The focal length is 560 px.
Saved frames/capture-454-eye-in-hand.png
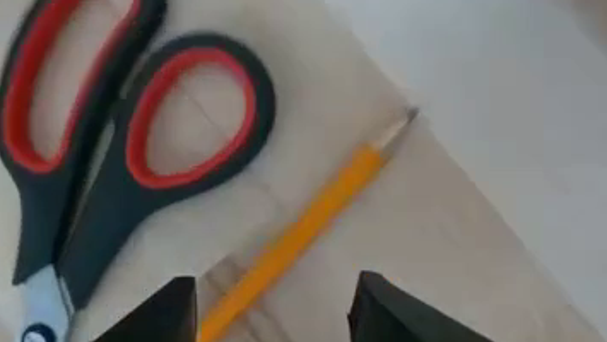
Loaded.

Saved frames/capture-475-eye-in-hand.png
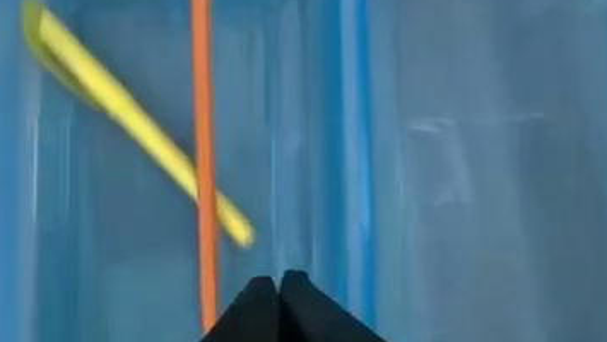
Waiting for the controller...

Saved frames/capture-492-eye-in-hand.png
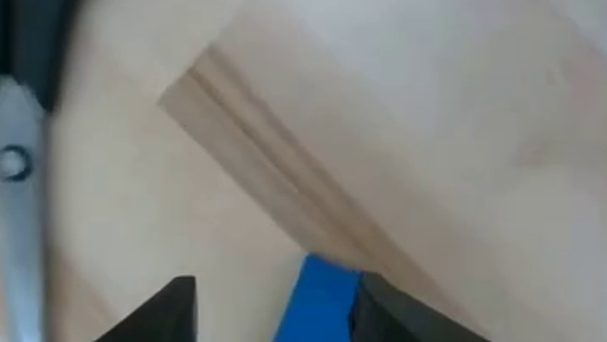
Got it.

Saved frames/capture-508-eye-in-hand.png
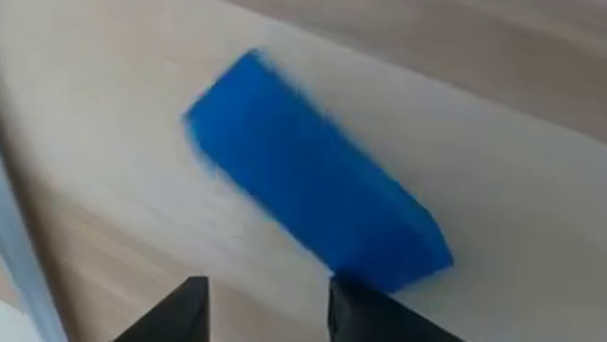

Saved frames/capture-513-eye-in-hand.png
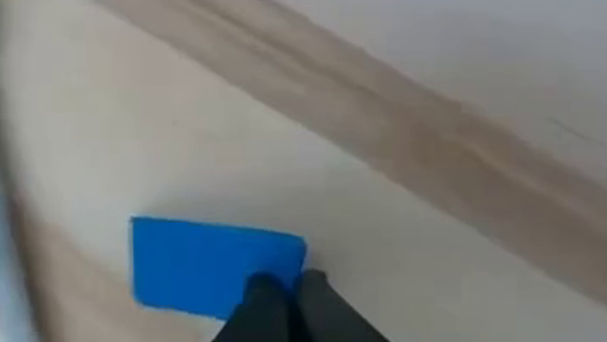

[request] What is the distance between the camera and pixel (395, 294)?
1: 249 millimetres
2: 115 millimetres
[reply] 2
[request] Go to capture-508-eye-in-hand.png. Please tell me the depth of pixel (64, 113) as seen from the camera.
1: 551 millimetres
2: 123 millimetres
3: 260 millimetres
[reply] 2
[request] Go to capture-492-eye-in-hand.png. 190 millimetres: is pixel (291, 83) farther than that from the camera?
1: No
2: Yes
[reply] 1
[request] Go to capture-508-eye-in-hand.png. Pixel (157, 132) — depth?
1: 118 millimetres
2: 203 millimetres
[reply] 1
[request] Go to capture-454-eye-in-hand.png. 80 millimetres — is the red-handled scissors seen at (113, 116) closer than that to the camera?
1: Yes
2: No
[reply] 2
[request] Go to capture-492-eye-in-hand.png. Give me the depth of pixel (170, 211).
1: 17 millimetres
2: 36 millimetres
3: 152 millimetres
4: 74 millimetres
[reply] 3
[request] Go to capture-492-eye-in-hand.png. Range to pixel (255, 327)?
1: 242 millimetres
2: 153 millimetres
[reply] 2
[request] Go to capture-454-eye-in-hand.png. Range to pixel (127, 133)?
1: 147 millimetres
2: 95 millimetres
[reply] 1
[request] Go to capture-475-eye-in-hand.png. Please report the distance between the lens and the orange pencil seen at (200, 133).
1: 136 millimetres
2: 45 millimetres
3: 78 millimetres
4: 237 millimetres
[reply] 4
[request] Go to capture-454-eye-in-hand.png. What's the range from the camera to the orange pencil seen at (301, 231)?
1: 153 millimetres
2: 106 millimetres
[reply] 1
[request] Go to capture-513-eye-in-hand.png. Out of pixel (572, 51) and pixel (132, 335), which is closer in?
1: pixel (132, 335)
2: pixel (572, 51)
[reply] 2
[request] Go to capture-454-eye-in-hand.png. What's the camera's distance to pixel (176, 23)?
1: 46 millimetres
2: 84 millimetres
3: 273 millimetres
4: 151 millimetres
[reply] 4
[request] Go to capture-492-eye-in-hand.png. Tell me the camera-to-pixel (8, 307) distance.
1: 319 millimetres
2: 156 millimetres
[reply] 2
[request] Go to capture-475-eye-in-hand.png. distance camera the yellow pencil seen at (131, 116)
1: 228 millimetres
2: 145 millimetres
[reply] 1
